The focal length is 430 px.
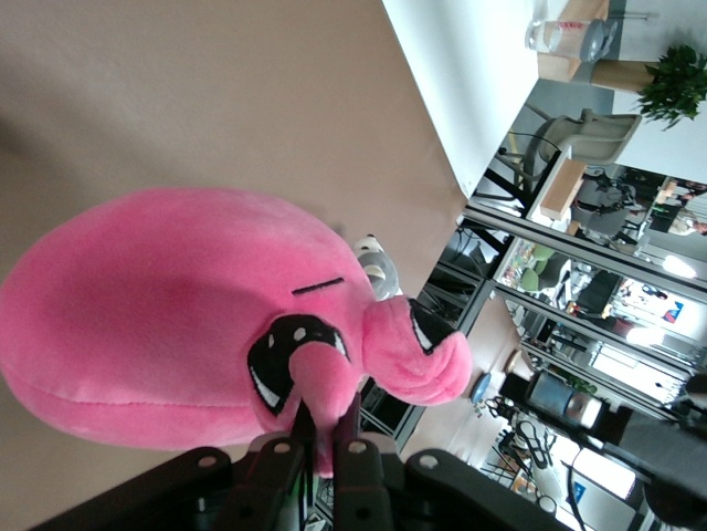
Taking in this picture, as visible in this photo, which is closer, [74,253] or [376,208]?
[74,253]

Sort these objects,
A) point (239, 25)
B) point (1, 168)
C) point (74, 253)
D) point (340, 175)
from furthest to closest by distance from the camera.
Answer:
point (340, 175) → point (239, 25) → point (1, 168) → point (74, 253)

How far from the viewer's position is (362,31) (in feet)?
2.144

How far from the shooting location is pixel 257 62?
53.7 centimetres

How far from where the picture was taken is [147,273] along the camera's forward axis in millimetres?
190

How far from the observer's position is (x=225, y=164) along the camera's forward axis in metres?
0.558

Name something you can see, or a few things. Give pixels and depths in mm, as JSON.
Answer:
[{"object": "toy", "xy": [167, 320], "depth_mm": 184}]

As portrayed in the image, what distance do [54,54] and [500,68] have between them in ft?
3.169

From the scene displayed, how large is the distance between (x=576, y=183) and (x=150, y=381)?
1.907 meters

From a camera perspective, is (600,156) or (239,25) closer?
(239,25)

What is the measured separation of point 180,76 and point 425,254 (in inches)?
30.42

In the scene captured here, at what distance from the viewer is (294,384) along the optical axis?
155 mm

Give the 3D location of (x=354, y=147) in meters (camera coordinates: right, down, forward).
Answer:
(-0.005, -0.212, 0.740)

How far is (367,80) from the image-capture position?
0.703 metres

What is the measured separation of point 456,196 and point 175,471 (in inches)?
43.28

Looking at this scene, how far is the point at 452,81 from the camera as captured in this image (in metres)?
0.904

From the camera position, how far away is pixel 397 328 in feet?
0.655

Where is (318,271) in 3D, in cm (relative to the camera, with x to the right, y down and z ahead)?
(-1.9, 0.1, 21.0)
